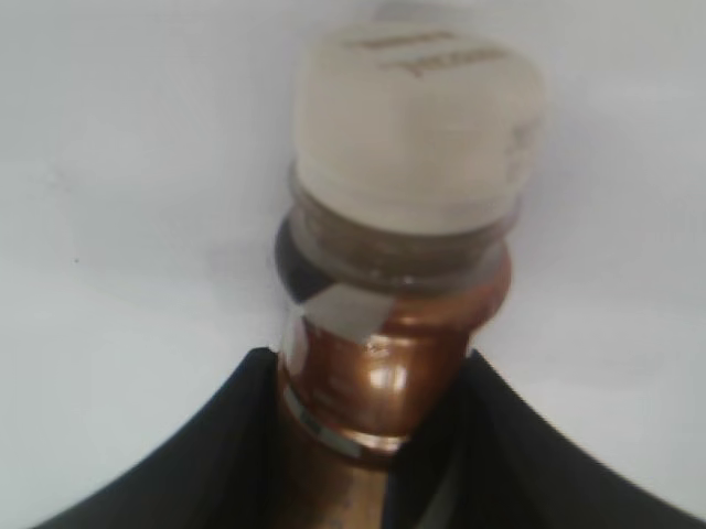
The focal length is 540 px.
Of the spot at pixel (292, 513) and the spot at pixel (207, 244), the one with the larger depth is the spot at pixel (207, 244).
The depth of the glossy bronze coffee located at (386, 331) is 8.1 cm.
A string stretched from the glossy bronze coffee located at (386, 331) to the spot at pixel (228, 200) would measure 5.4 cm.
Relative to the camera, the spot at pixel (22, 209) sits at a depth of 12.6 cm.
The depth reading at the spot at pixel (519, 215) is 11.3 cm.
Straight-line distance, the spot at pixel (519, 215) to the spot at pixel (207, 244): 7.0 cm.
